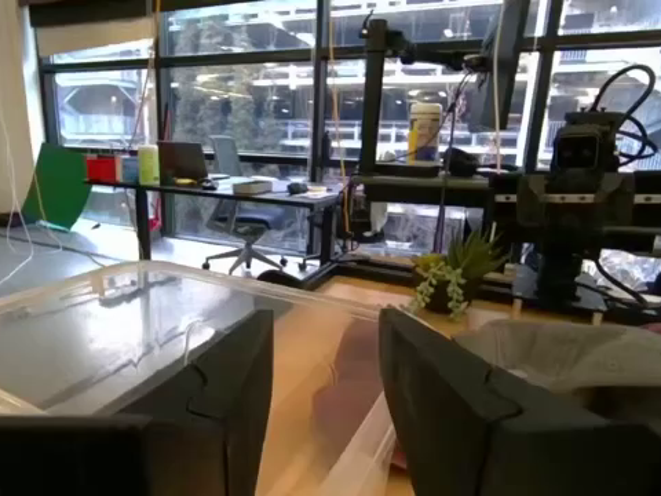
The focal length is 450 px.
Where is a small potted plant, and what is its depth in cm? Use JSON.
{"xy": [448, 274], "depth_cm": 63.0}
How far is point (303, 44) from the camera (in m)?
3.502
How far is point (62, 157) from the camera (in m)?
4.248
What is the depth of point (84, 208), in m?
4.251
